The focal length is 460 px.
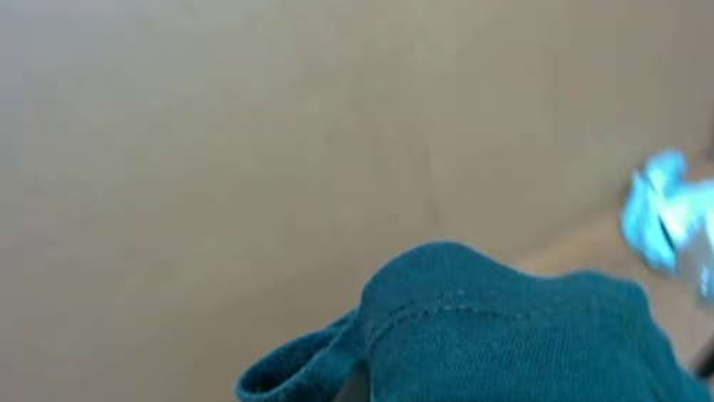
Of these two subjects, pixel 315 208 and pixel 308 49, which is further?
pixel 315 208

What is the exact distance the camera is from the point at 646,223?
77.2cm

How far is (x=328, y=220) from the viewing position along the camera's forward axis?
2.042 ft

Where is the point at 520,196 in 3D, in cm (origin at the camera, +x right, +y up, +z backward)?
(27.5, 0.8, -75.9)

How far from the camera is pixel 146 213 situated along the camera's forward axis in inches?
20.24

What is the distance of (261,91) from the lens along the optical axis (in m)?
0.507

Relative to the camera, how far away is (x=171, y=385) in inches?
25.33

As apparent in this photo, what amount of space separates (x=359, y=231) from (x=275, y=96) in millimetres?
229

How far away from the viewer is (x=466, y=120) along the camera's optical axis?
647 millimetres

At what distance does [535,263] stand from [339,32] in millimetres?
530

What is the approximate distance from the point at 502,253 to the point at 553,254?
9.7 centimetres

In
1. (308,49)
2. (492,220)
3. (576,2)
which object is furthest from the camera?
(492,220)

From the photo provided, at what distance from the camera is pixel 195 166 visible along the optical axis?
513mm

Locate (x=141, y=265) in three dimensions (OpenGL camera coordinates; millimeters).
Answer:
(-244, -74, -541)

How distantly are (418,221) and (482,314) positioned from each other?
599mm

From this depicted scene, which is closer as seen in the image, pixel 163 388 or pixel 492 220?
pixel 163 388

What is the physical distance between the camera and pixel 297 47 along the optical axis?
1.653 feet
